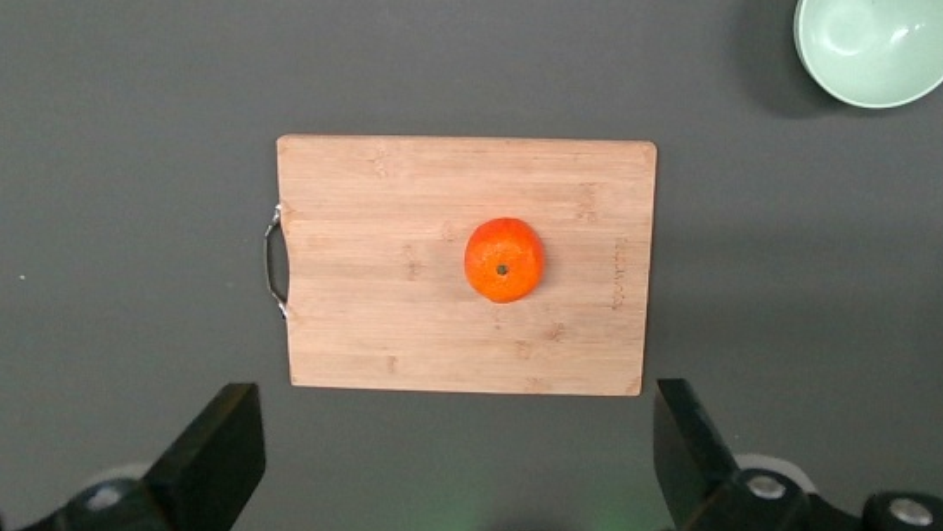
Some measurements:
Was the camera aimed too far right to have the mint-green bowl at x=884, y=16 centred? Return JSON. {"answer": "no"}
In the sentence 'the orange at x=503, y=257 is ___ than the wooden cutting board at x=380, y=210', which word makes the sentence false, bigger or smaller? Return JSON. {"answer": "bigger"}
